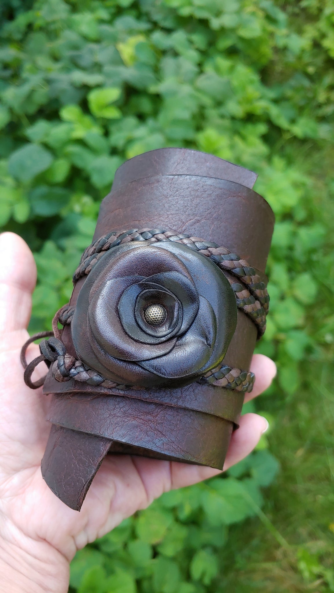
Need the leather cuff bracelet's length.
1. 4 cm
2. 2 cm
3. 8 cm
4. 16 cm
4

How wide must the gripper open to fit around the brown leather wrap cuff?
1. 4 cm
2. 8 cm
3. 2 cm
2

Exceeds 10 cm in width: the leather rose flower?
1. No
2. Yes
1

